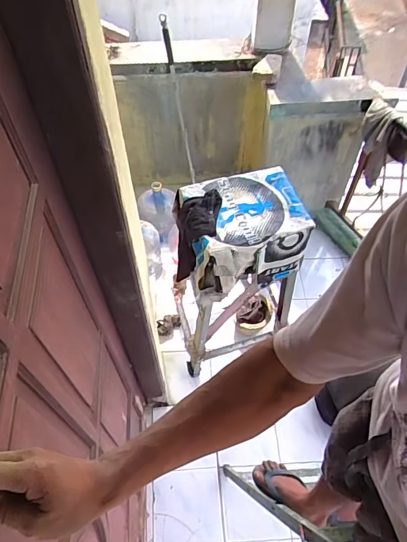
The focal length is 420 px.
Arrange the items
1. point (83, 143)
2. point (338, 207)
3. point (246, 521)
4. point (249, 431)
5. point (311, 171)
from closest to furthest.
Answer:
point (249, 431), point (83, 143), point (246, 521), point (311, 171), point (338, 207)

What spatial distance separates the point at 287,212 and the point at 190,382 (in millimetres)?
1057

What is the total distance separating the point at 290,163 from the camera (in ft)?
6.84

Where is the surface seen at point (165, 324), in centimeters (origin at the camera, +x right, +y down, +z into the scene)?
(-20.8, 29.0, 226.6)

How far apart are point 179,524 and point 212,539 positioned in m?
0.15

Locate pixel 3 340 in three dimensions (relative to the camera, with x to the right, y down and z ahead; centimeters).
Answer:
(-26.0, 8.9, 54.1)

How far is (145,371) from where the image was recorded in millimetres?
1616

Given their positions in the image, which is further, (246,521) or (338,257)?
(338,257)

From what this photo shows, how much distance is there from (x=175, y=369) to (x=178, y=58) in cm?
160.6

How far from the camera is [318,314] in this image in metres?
0.39

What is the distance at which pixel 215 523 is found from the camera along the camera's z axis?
1.78m

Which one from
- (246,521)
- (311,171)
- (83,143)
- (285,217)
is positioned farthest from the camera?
(311,171)

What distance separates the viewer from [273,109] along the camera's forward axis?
71.20 inches

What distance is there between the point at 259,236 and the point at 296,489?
2.543 feet

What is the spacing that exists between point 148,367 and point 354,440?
1.03 m

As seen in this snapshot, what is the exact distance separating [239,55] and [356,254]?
1909mm

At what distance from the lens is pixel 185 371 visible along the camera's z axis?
7.001ft

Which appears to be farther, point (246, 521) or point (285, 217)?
point (246, 521)

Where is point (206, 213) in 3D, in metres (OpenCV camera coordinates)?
(0.011, -0.202, 1.470)

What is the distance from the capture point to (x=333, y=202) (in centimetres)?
235.3

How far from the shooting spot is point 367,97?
175.7 centimetres

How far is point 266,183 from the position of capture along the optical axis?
153.7 cm

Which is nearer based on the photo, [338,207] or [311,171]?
[311,171]
